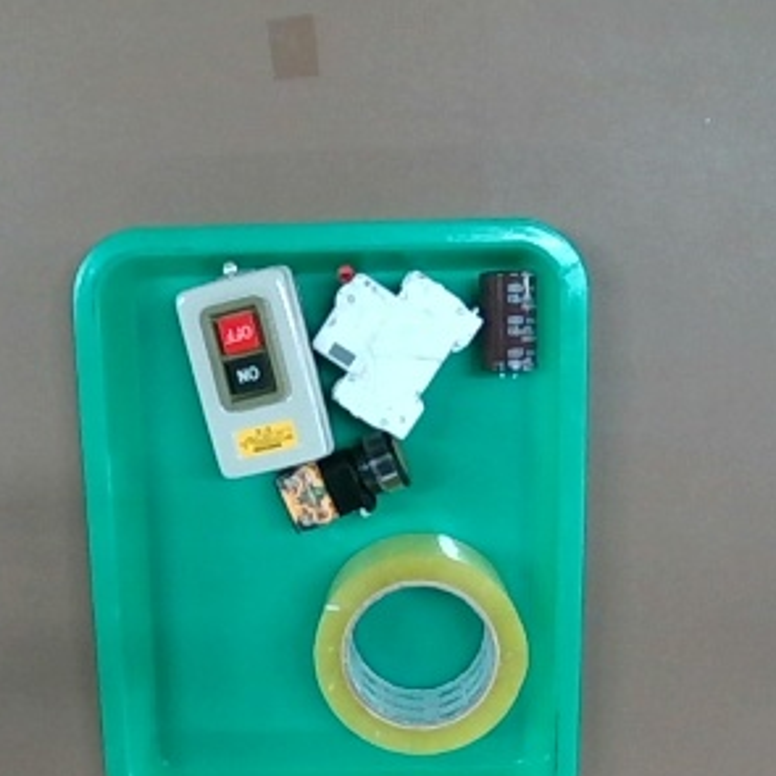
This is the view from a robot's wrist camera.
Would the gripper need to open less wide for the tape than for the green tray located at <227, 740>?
yes

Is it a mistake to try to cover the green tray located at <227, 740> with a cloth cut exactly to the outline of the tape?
yes

